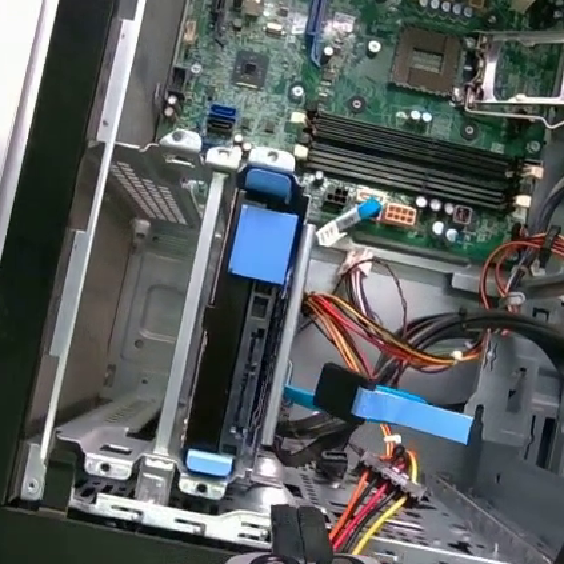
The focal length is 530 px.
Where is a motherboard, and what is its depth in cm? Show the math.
Location: (347, 86)
Edge pixels: (171, 78), (544, 134)
Apparent size = √((544 − 171)² + (134 − 78)²) = 377 px
True size ≈ 24.6 cm
Distance = focal length × true size / apparent size = 530 × 24.6 / 377 = 34.6 cm
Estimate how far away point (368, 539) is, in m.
0.178
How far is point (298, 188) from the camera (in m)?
0.199
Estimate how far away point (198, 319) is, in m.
0.202
